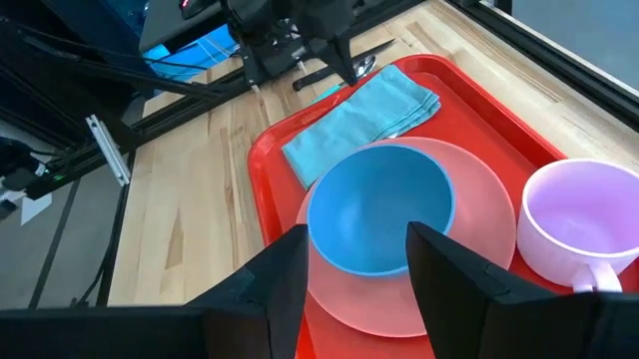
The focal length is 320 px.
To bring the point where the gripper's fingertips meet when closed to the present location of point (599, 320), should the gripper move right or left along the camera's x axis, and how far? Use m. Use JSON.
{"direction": "right", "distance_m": 0.022}

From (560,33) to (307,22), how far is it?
1.836 meters

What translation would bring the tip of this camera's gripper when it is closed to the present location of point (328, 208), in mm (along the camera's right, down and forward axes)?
(-6, 15, 263)

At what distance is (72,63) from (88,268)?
5.333 feet

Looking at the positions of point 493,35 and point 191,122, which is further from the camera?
point 191,122

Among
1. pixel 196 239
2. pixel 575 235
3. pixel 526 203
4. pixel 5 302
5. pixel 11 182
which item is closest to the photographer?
pixel 526 203

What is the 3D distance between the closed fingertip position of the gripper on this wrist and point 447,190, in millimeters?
232

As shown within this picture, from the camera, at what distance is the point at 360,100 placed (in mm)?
526

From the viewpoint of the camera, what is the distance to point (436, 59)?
50.8 cm

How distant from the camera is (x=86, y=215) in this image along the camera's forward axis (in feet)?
6.751

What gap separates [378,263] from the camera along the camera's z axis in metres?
0.348

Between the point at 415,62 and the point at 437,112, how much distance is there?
0.117 m

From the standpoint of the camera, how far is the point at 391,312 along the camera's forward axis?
32.4 cm

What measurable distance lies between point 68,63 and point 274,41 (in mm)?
366

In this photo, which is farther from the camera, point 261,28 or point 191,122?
point 191,122

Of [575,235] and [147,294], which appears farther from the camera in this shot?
[147,294]

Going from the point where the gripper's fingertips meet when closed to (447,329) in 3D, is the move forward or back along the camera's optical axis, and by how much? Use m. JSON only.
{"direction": "back", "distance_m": 0.033}

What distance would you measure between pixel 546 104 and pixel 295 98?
0.401m

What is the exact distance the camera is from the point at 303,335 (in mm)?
340

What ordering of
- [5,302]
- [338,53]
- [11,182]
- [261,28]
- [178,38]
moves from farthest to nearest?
[5,302] → [178,38] → [11,182] → [261,28] → [338,53]

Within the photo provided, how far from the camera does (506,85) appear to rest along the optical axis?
453 mm

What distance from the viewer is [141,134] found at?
0.706m

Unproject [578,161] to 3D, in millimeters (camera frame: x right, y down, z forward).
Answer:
(209, -15, 265)

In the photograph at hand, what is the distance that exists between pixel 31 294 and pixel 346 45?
231.5 centimetres

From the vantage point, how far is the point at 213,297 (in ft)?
0.198

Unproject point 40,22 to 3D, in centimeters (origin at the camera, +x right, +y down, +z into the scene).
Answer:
(-179.0, -99.0, 202.6)

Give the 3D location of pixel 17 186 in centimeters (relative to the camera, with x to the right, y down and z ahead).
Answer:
(-67.6, 1.6, 70.6)
